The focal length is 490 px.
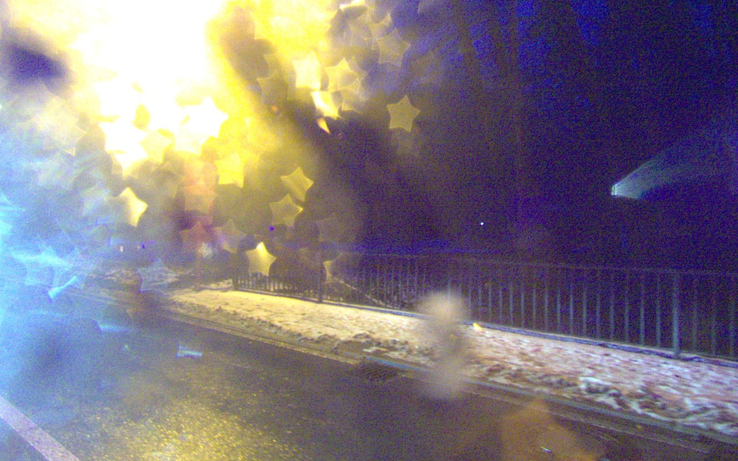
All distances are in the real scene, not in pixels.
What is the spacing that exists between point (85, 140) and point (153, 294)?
241 feet

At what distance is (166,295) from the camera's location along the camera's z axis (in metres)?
10.6

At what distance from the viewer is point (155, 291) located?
1140 centimetres

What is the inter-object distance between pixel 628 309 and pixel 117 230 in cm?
4785

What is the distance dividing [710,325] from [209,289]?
1801 cm

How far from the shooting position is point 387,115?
1973 cm

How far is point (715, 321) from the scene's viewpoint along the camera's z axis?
18.6 metres

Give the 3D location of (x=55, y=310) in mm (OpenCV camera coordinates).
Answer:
(-5663, 1391, 8750)

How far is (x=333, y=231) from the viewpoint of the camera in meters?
54.8

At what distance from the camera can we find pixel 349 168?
64.6ft

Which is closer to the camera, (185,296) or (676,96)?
(185,296)

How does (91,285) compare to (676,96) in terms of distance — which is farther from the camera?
(676,96)

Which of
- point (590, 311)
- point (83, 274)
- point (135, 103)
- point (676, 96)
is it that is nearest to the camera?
point (135, 103)

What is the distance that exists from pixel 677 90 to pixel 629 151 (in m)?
2.88

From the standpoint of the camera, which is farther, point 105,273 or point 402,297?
point 105,273

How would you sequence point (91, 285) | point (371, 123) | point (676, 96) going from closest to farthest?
point (91, 285), point (371, 123), point (676, 96)

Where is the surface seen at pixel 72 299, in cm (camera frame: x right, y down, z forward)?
(-616, 139, 1008)

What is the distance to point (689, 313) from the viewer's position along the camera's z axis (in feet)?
64.4

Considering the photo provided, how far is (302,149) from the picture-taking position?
14870 millimetres

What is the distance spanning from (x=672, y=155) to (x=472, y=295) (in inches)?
681

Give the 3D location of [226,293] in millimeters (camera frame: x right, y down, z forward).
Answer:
(-3139, 1349, 10695)

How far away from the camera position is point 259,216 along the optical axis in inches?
2662

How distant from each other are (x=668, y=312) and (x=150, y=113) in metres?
18.2
